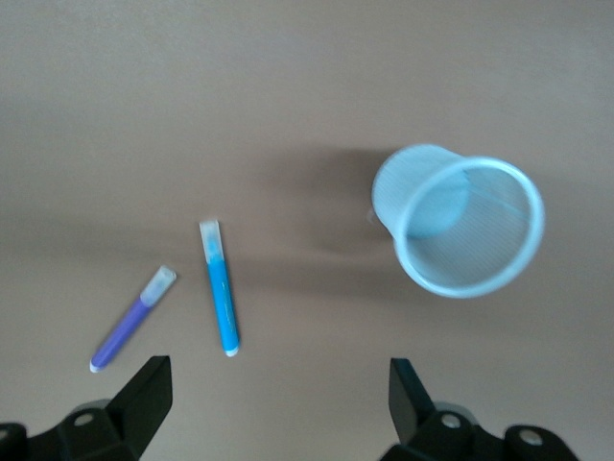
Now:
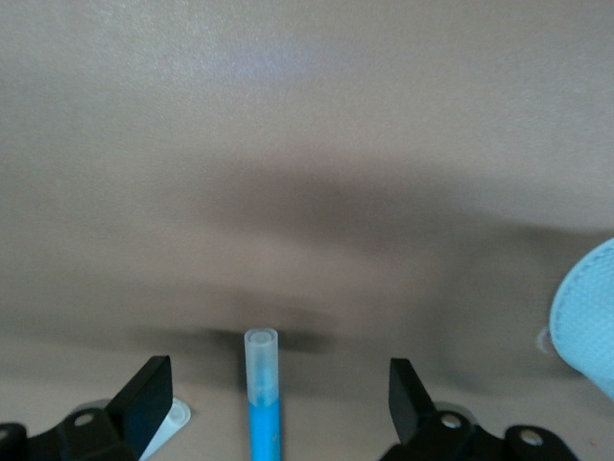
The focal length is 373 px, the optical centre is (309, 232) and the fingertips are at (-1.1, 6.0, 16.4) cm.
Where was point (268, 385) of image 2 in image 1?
[215, 251]
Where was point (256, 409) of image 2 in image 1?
[211, 266]
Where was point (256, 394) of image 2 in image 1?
[210, 257]
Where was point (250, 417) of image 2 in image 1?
[209, 272]
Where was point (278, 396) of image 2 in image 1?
[224, 260]
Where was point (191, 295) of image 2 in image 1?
[168, 203]
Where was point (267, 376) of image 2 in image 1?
[214, 246]
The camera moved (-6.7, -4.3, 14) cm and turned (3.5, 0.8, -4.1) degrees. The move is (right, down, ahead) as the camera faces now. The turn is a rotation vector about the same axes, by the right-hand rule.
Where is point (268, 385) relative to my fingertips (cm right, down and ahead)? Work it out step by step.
In image 1: (215, 251)
Lens distortion: small
Without the rotation = (215, 251) rotated by (-3.5, -0.8, 4.1) degrees = (207, 267)
Parallax in y = 267 - 385 = -118 px
Pixels from centre = 267 - 232 = 35 px
Depth = (focal length · move down - pixels from centre · move ahead) / parallax = (373 · (-4.3) - 35 · 14) / (-118) = (-1603.9 - 490) / (-118) = -2093.9 / (-118) = 17.7 cm
Right of the camera = (x - centre x) · depth / focal length = (268 - 309) · 17.7 / 373 = -1.9 cm
Down from the camera = (y - centre y) · depth / focal length = (385 - 232) · 17.7 / 373 = 7.3 cm
From the fingertips = (right, down, depth) - fingertips = (-1.9, 7.3, 17.7) - (-1.1, 6.0, 16.4) = (-0.8, 1.3, 1.3) cm
Between the fingers? maybe
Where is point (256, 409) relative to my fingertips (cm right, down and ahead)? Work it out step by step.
In image 1: (211, 266)
Lens distortion: small
Without the rotation = (211, 266) rotated by (-3.5, -0.8, 4.1) degrees = (202, 282)
Parallax in y = 282 - 409 = -127 px
Pixels from centre = 282 - 232 = 50 px
Depth = (focal length · move down - pixels from centre · move ahead) / parallax = (373 · (-4.3) - 50 · 14) / (-127) = (-1603.9 - 700) / (-127) = -2303.9 / (-127) = 18.1 cm
Right of the camera = (x - centre x) · depth / focal length = (256 - 309) · 18.1 / 373 = -2.6 cm
Down from the camera = (y - centre y) · depth / focal length = (409 - 232) · 18.1 / 373 = 8.6 cm
From the fingertips = (right, down, depth) - fingertips = (-2.6, 8.6, 18.1) - (-1.1, 6.0, 16.4) = (-1.5, 2.6, 1.7) cm
Between the fingers? no
